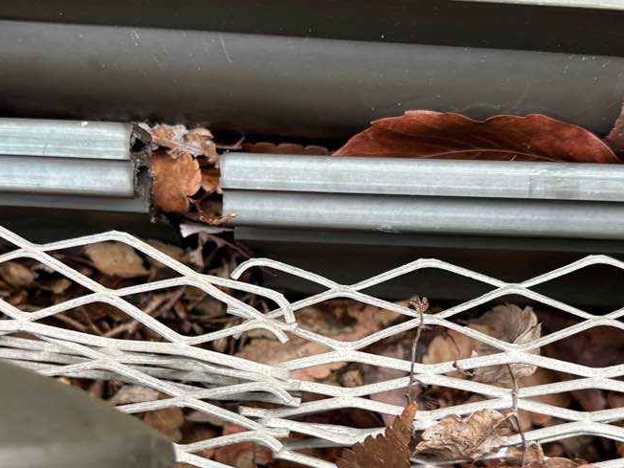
Length of the straight line joining the metal rail at (586, 203) and the brown leaf at (479, 140) in mm? Answer in JSON.
Answer:
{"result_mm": 28}
